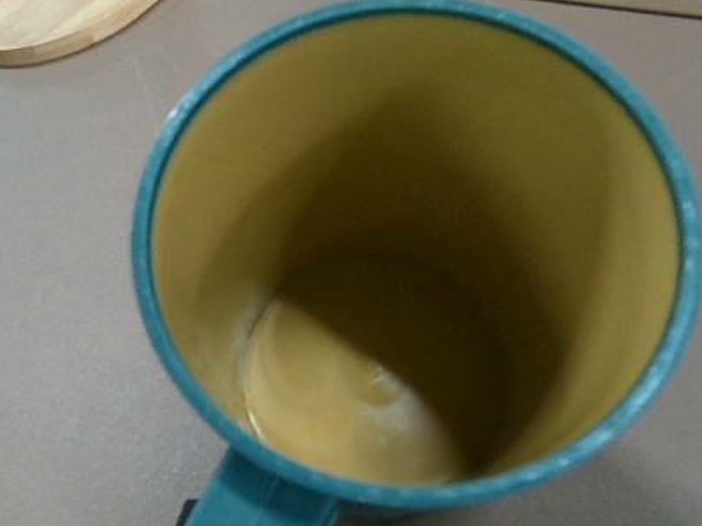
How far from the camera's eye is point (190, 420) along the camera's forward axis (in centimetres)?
20.3

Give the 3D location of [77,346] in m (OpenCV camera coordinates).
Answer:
(-0.099, 0.030, 0.234)

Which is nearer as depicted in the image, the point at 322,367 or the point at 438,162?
the point at 438,162

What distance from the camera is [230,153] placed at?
0.387 feet

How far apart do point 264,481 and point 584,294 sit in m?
0.065

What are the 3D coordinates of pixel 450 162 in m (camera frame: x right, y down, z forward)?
(0.019, -0.019, 0.135)

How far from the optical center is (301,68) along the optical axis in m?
0.114

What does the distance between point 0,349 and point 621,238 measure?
0.218 m

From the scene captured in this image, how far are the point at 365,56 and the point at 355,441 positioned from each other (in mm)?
87

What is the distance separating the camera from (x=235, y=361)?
0.510 feet

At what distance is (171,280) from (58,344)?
15.3 cm

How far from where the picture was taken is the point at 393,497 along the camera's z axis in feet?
0.270

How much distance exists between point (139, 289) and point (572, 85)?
0.071 meters

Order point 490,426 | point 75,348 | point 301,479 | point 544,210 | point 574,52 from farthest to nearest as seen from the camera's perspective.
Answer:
point 75,348
point 490,426
point 544,210
point 574,52
point 301,479

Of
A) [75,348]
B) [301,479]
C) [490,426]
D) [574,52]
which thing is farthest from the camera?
[75,348]

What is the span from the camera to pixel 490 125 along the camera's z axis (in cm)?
12.3

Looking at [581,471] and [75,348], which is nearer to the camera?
[581,471]

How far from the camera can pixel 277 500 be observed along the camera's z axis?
0.097m

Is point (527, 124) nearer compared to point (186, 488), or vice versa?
point (527, 124)

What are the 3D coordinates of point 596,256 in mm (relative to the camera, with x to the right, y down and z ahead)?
(41, -1, 117)

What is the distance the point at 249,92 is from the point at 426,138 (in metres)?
0.037

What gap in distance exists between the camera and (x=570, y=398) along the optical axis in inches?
4.53

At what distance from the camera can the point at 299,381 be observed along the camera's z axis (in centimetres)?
16.2
